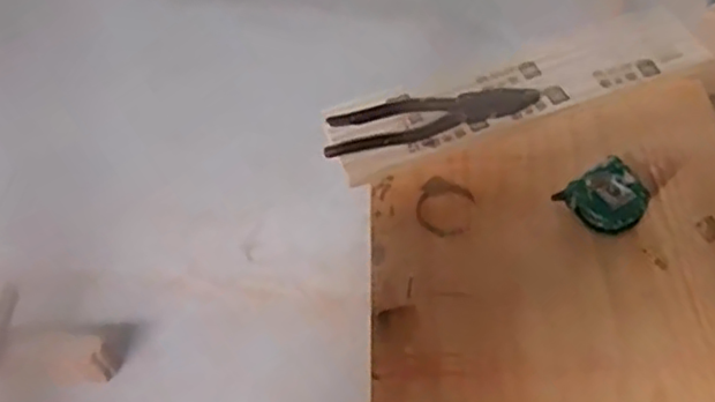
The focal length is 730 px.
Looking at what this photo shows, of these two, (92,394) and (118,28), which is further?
(118,28)

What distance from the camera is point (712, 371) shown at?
524 mm

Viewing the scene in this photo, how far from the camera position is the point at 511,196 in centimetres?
63.0

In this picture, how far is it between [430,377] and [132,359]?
1082 mm

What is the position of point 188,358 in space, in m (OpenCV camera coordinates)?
(-0.339, 0.316, 1.475)

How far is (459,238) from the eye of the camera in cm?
61.3

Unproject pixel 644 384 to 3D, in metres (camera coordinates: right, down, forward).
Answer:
(0.206, 0.132, 0.529)

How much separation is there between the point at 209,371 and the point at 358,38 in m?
0.803

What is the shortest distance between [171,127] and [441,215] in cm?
120.8

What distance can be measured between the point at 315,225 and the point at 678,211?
966 millimetres

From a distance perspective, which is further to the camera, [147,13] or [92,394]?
[147,13]

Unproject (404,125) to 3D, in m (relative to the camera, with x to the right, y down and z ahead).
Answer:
(0.042, -0.069, 0.668)

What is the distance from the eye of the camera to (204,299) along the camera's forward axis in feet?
4.941

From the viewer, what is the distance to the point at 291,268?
4.900ft

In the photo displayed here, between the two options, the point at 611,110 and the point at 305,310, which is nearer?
the point at 611,110

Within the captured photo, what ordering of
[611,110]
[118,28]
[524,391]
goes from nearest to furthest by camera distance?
[524,391], [611,110], [118,28]

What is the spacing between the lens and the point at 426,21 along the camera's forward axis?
5.491ft

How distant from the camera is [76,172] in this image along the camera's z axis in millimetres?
1577

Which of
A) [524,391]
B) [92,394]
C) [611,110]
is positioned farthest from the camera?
[92,394]

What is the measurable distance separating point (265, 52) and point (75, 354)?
78.1cm

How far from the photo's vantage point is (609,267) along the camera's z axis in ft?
1.927

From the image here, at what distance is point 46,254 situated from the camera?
1.606 metres

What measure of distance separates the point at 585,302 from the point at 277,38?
1.295m
